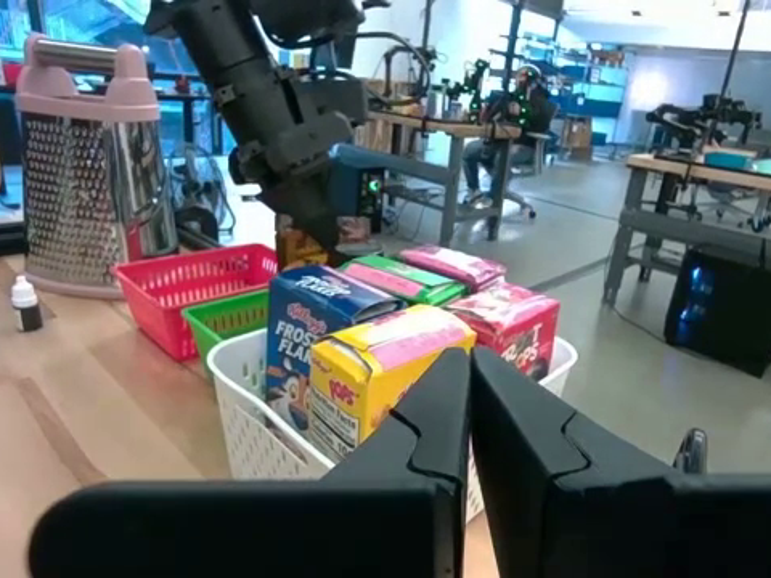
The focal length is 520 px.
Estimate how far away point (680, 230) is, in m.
2.051
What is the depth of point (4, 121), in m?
3.254
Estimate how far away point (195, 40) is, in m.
0.366
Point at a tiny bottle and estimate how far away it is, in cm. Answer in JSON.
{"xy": [23, 294], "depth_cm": 44.1}
